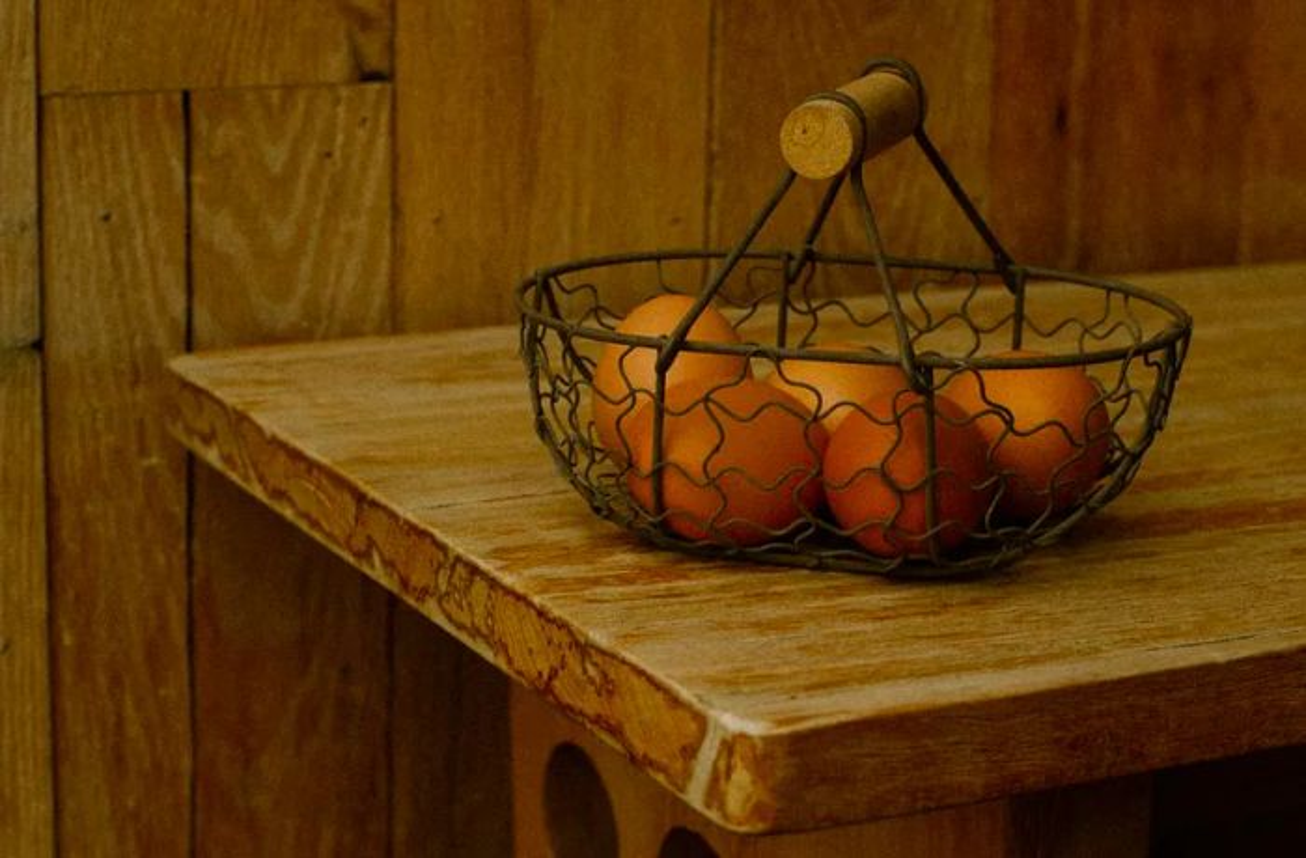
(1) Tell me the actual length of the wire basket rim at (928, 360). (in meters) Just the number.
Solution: 0.206
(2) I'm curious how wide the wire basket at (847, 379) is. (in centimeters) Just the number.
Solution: 19.7
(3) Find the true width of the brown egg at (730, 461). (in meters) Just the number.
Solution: 0.048
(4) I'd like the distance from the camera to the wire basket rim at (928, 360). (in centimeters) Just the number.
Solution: 101.5
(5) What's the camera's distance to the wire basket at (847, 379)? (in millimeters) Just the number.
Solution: 1088
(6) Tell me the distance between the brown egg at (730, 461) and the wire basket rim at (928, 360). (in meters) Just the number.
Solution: 0.071
